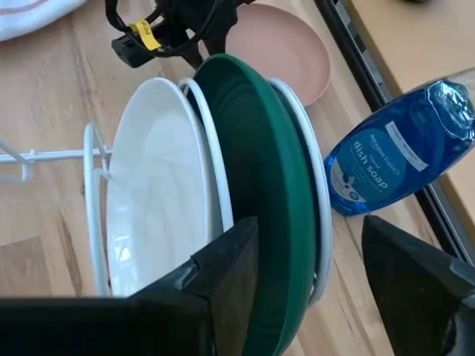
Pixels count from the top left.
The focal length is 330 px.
Operator: TCP to the white plate near (300, 119), side/vertical/depth components?
Robot: left 0.0 cm, then up 2.1 cm, then forward 9.8 cm
Operator: Does the TCP fall short of the dish soap bottle after 8 cm along its heading? Return a boolean.
Robot: true
Operator: Which way should the end effector shift to line up with the dish soap bottle, left or right?
Robot: right
